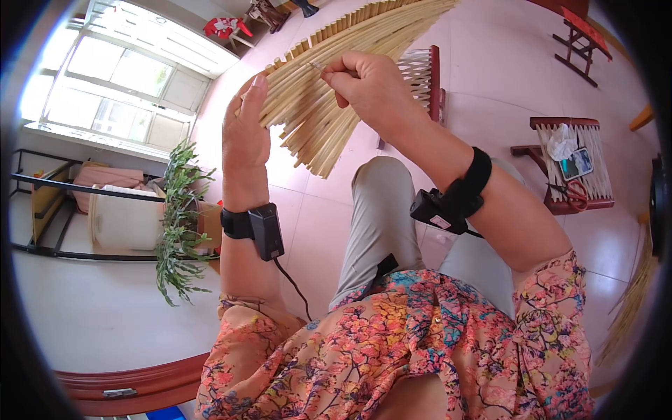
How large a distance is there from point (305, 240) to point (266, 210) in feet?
2.90

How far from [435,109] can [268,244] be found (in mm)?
550

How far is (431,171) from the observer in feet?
0.59

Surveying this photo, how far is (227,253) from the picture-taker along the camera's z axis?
0.854 ft

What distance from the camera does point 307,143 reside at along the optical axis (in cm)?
36.2

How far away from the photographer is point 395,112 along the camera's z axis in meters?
0.16

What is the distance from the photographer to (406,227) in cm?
42.1

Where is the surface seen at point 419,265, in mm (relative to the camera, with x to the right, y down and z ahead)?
(179, 126, 435)

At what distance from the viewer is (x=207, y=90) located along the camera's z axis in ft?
6.51

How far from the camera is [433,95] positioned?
0.51m

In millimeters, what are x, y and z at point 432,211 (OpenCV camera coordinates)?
(104, 4, 220)

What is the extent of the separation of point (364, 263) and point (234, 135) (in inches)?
12.91

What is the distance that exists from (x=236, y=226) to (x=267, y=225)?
5.1 cm

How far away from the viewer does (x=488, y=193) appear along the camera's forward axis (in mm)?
157

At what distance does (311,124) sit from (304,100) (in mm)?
65

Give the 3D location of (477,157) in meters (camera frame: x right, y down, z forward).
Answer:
(0.125, -0.045, 0.159)

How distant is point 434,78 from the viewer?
1.685 feet
